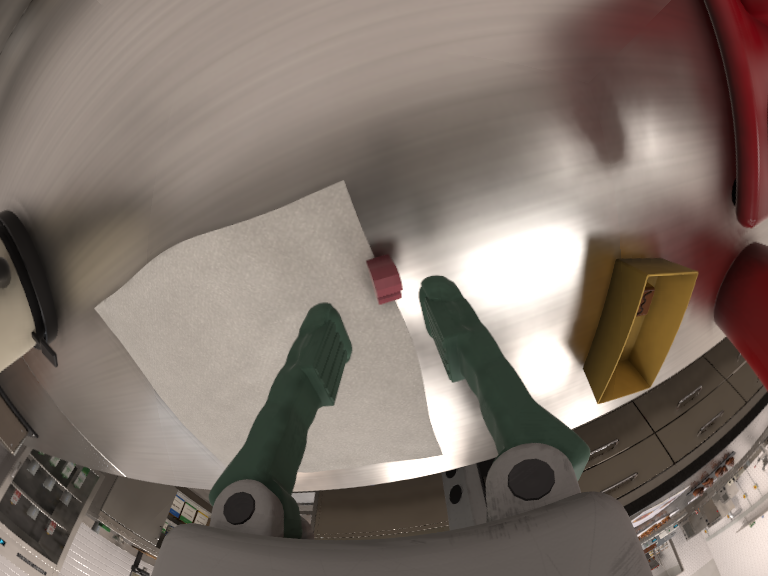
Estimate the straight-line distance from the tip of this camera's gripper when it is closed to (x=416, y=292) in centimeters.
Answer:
5.8

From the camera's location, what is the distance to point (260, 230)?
16.7 cm

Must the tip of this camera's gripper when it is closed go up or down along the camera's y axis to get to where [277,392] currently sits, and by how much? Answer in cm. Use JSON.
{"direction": "down", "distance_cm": 2.1}

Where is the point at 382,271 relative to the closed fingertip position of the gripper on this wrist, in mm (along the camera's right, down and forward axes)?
(-1, -23, 24)

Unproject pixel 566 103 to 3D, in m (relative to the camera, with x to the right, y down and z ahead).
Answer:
(0.108, -0.109, 0.133)

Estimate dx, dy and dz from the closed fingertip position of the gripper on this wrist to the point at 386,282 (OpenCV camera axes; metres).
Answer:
(0.001, -0.017, 0.022)

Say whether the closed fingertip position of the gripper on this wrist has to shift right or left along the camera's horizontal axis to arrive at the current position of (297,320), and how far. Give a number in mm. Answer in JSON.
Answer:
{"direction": "left", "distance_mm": 57}

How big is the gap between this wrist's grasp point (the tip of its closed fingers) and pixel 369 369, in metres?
0.092

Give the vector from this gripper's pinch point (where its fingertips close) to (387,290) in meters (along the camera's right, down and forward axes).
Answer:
(0.002, -0.013, 0.023)

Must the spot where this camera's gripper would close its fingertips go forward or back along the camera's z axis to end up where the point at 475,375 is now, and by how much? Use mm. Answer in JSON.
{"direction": "back", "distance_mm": 52}

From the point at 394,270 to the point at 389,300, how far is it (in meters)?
0.022

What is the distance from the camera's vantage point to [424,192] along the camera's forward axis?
0.160 meters

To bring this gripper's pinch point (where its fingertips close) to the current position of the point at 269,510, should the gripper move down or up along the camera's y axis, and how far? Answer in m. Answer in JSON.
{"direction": "down", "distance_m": 0.035}

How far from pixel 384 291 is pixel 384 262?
0.063 ft

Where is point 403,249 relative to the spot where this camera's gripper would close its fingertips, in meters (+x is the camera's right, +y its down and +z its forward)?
(0.012, -0.037, 0.040)

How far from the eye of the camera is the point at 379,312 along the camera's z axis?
0.193 m

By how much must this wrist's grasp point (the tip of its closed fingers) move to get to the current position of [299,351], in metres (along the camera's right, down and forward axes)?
(-0.032, 0.010, -0.025)

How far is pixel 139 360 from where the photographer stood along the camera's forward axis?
0.217m

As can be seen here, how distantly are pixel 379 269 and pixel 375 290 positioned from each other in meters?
0.012

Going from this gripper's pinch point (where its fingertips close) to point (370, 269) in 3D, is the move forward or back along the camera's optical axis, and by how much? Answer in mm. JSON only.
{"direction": "forward", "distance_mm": 29}
